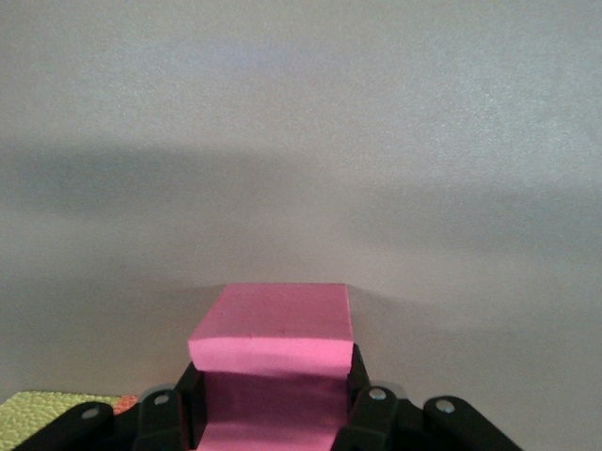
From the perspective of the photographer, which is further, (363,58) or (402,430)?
(363,58)

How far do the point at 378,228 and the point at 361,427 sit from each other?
98 mm

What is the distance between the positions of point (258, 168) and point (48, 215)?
0.11 m

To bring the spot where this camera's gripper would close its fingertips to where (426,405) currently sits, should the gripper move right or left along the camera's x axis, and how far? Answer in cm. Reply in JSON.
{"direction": "right", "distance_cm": 4.7}

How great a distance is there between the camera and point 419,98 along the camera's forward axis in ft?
0.53

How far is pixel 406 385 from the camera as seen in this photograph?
7.58 inches

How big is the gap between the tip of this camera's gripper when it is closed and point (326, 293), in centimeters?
3.6

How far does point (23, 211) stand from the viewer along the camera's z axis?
7.07 inches

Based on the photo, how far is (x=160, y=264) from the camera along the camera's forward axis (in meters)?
0.18

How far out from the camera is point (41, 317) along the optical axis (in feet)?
0.63

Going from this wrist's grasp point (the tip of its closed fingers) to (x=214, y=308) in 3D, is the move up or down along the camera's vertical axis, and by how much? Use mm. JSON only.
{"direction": "up", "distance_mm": 26}

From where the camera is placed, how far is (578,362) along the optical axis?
18.6 centimetres

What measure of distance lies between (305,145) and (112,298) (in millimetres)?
127

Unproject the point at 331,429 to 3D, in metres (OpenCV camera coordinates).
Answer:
(0.010, 0.073, 0.129)

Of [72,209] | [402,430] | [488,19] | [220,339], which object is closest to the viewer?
[402,430]

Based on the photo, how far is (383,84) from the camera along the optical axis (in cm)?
16.1

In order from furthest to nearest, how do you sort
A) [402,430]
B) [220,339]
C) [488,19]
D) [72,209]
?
[72,209] → [488,19] → [220,339] → [402,430]

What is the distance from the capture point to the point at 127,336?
0.19 metres

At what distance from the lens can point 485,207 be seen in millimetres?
171

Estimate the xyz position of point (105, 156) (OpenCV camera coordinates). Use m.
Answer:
(-0.094, -0.034, 0.172)

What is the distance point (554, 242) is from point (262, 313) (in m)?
0.14

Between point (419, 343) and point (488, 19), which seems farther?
point (419, 343)

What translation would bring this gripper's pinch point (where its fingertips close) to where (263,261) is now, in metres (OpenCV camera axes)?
(-0.009, -0.043, 0.016)

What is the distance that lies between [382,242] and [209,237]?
0.08m

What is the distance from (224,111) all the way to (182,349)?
124mm

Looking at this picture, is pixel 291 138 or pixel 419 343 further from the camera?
pixel 419 343

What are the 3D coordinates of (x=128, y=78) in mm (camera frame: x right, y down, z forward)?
(-79, -68, 164)
